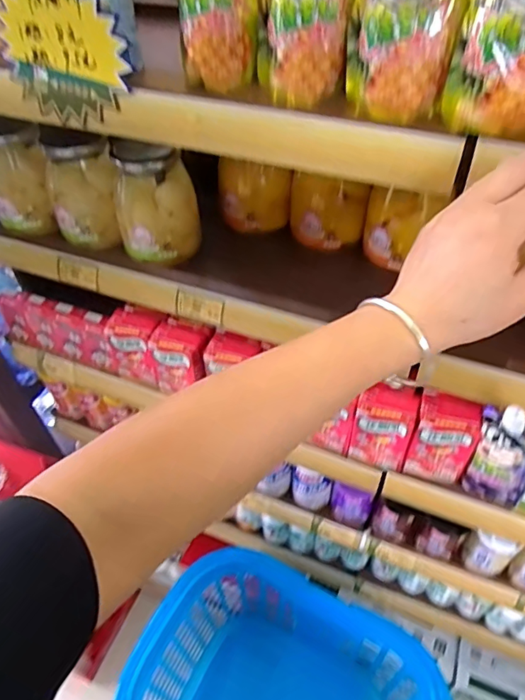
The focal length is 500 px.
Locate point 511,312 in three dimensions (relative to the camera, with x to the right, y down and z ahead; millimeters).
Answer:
(152, -23, 303)

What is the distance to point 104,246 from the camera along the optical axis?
662 mm

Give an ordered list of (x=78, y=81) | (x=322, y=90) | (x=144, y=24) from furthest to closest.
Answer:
(x=144, y=24) > (x=78, y=81) > (x=322, y=90)

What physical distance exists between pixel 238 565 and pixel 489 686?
1.960ft

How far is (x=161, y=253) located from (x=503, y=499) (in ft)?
1.62

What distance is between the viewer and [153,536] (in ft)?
0.92

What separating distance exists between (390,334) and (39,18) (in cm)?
40.6

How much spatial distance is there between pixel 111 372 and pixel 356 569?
579 mm

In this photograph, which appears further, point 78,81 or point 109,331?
point 109,331

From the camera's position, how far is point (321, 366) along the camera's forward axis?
0.29 metres

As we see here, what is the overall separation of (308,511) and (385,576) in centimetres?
22.2

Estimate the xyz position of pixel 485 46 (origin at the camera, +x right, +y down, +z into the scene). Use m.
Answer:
(0.148, -0.201, 0.325)

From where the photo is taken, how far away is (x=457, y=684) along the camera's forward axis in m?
0.98

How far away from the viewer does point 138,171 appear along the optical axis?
22.08 inches

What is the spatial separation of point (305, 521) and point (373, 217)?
506 millimetres

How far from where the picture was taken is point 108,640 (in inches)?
51.71

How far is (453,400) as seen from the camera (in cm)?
56.6

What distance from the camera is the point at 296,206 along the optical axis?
61.7 cm

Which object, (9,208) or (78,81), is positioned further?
(9,208)

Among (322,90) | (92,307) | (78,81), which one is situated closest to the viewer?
(322,90)

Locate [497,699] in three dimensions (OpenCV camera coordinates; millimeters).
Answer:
(456, 679, 978)

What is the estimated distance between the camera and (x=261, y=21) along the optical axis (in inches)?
15.45

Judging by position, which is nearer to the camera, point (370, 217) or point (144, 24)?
point (370, 217)
